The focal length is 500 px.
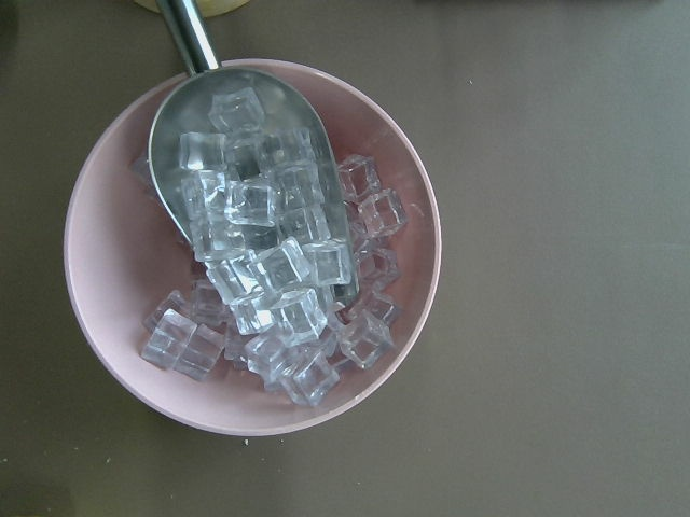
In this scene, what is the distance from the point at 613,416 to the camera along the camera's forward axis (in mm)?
352

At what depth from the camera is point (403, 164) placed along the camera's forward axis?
277mm

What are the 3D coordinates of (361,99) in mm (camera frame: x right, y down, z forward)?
(8, -84, 266)

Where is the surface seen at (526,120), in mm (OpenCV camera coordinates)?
(132, -100, 364)

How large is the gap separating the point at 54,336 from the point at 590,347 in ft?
1.256

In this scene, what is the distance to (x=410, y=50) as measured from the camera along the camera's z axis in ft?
1.206

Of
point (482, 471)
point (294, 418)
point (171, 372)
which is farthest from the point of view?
point (482, 471)

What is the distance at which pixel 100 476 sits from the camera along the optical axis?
0.351m

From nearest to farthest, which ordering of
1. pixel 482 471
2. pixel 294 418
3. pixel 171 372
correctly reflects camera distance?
pixel 294 418 → pixel 171 372 → pixel 482 471

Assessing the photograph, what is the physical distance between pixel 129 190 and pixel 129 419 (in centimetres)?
16.7

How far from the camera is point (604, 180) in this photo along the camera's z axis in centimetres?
36.1

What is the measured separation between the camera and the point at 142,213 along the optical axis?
0.313 m

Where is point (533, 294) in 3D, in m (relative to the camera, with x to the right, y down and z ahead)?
(0.134, 0.027, 0.357)

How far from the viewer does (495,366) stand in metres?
0.354

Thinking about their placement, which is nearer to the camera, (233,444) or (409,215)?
(409,215)

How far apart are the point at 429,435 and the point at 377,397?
0.045 meters

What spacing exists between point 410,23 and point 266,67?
155 mm

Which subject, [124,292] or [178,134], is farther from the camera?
[124,292]

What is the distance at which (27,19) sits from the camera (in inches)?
14.60

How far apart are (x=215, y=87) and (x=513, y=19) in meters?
0.237

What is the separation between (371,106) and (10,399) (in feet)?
1.065

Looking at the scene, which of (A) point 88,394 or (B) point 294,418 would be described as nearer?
(B) point 294,418

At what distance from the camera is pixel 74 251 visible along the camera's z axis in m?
0.265
